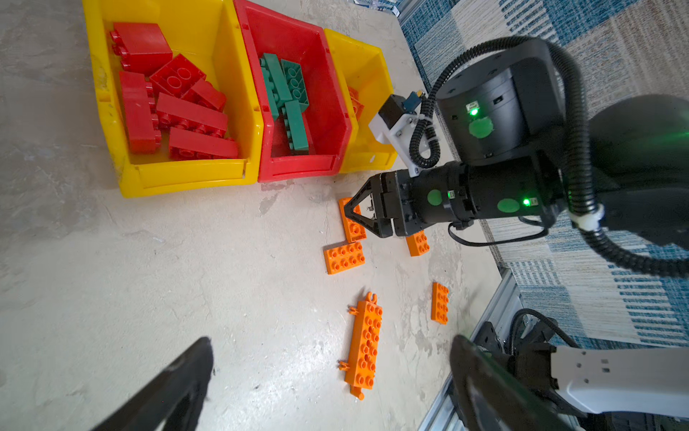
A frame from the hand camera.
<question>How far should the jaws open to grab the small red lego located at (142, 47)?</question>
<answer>1.8 inches</answer>
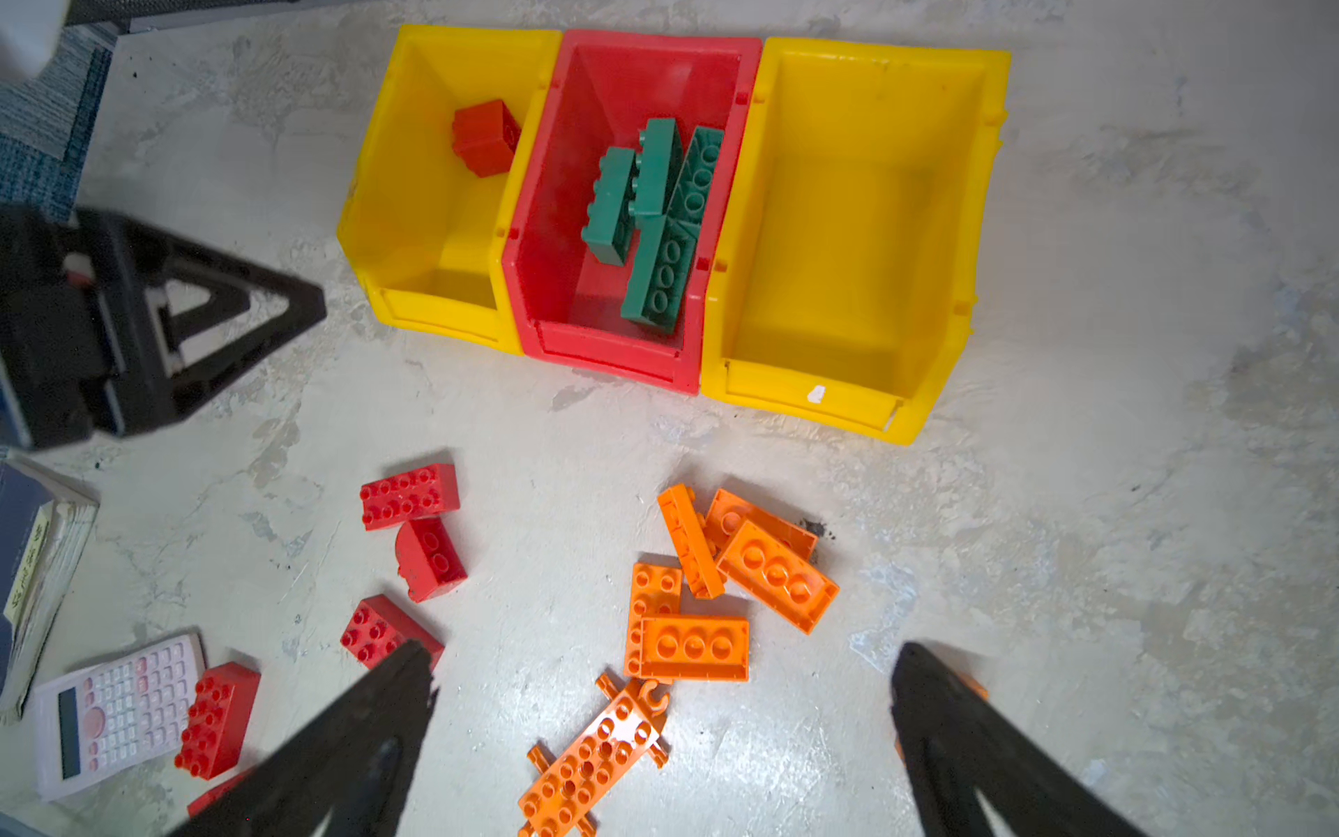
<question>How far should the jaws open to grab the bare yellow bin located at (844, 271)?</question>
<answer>4.6 inches</answer>
